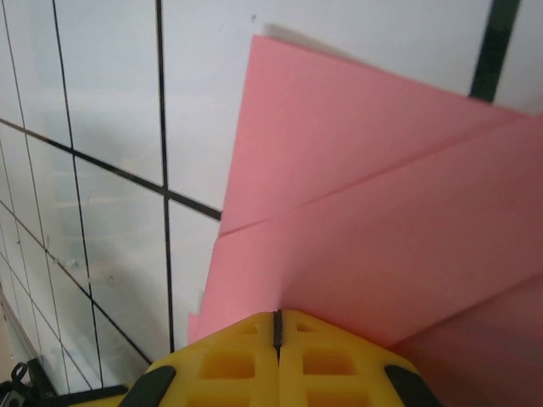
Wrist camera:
How much distance separates the camera from the paper at (x=382, y=212)? -> Depth: 6.9 cm.
Give me the depth of the surface at (x=50, y=63). -> That's 18.9 cm.
Which is at less depth: the surface at (x=193, y=181) or the surface at (x=353, y=116)? -> The surface at (x=353, y=116) is nearer.
distance camera the surface at (x=383, y=309) -> Its depth is about 7.4 cm.
Report the depth value at the surface at (x=489, y=365). -> 6.2 cm, roughly.
Which is the more distant of the surface at (x=35, y=133) and the surface at (x=65, y=32)? -> Probably the surface at (x=35, y=133).
So how far is the paper at (x=382, y=212) from the surface at (x=193, y=181)? -> I'd say 7.0 cm.
